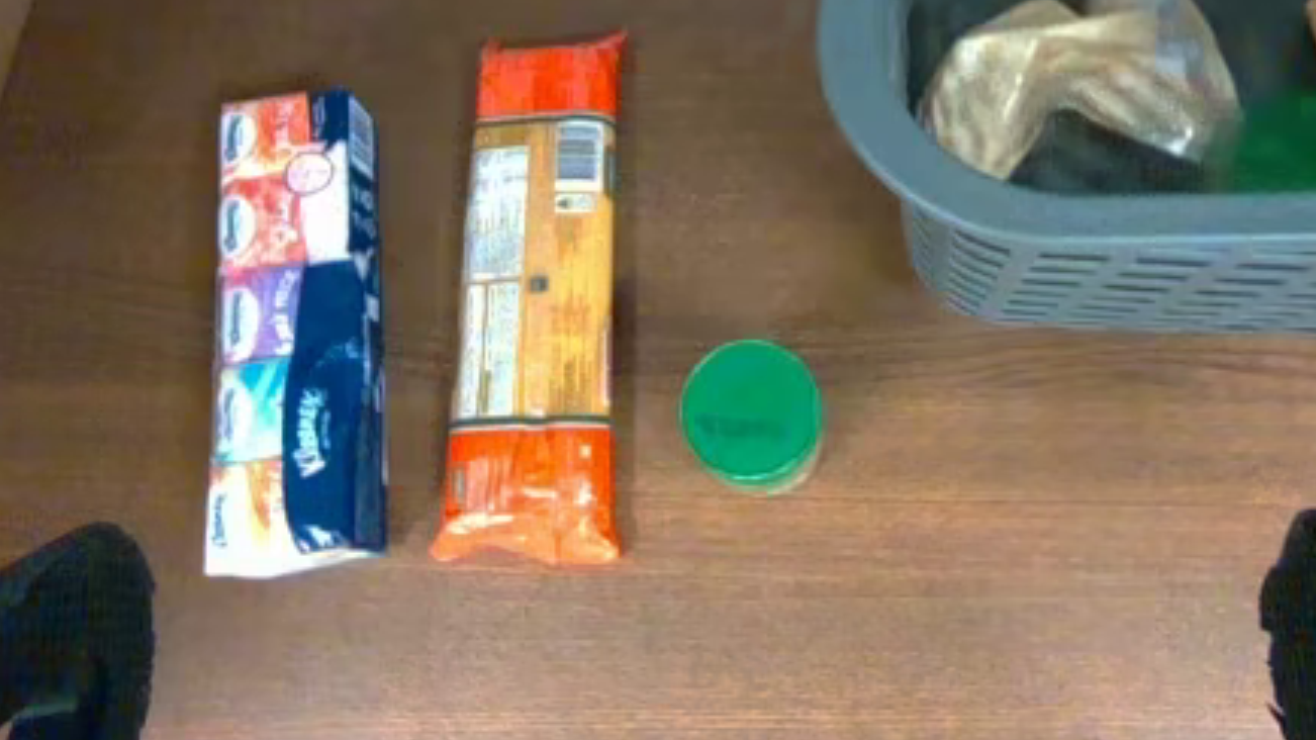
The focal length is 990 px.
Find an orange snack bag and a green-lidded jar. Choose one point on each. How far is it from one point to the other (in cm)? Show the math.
Orange snack bag: pixel (529, 459), depth: about 51.2 cm
Green-lidded jar: pixel (750, 401), depth: about 46.1 cm
Difference in the image plane: about 12.2 cm
Depth difference = 51.2 - 46.1 = 5.1 cm
Distance = sqrt(difference in the image plane^2 + depth difference^2) = sqrt(12.2^2 + 5.1^2) = 13.2 cm
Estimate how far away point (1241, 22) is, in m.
0.57
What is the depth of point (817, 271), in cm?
56.7
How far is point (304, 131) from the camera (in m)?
0.56
